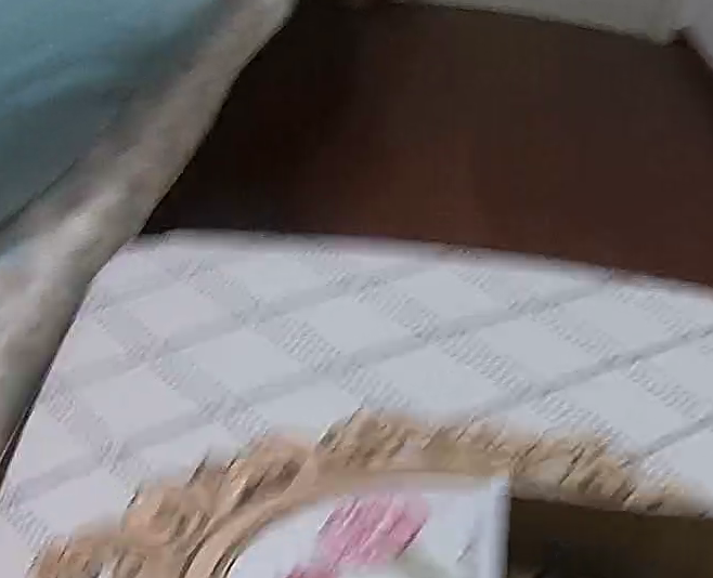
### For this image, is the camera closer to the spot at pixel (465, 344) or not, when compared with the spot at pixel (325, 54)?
yes

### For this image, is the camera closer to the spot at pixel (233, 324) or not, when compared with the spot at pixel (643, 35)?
yes

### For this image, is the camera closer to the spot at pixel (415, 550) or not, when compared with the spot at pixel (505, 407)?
yes

